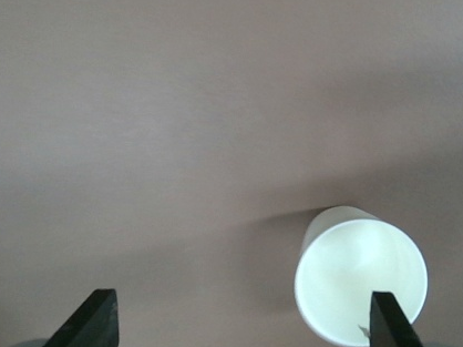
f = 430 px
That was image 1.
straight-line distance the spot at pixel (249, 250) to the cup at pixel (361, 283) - 8.8 cm
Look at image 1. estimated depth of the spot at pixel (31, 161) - 34.5 cm
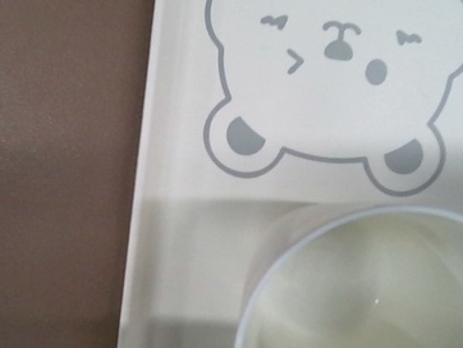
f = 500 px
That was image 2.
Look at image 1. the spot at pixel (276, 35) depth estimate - 30.9 cm
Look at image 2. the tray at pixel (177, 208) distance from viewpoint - 19.3 cm
